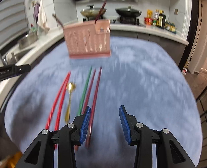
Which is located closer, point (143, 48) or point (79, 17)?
point (143, 48)

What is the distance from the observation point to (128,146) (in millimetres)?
133

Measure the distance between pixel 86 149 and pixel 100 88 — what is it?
0.152m

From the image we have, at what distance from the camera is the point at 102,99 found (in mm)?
215

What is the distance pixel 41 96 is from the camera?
23.1 centimetres

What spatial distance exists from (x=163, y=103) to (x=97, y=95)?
172 mm

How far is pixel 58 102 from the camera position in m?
0.215

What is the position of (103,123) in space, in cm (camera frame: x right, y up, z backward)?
(-0.1, -8.1, -17.3)

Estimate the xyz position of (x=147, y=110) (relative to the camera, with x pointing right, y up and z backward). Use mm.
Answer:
(98, -60, -179)

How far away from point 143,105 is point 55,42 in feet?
2.395

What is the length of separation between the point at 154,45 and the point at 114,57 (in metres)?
0.324

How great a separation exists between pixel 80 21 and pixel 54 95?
1.419 m

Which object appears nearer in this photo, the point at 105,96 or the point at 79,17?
the point at 105,96

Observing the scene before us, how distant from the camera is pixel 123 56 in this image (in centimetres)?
34.3

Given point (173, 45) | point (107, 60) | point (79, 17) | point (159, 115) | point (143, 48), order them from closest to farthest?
point (159, 115) < point (107, 60) < point (143, 48) < point (173, 45) < point (79, 17)

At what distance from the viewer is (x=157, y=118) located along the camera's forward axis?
162 mm

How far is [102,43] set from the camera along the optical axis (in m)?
0.320

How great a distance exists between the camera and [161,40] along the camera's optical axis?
27.79 inches

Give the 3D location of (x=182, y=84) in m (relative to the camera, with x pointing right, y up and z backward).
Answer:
(0.266, 0.000, -0.219)

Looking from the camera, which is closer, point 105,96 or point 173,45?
point 105,96

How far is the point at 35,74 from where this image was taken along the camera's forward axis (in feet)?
1.038

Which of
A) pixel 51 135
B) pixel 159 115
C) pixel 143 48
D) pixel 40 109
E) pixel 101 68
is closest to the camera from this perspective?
pixel 51 135

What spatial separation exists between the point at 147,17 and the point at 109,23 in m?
1.039
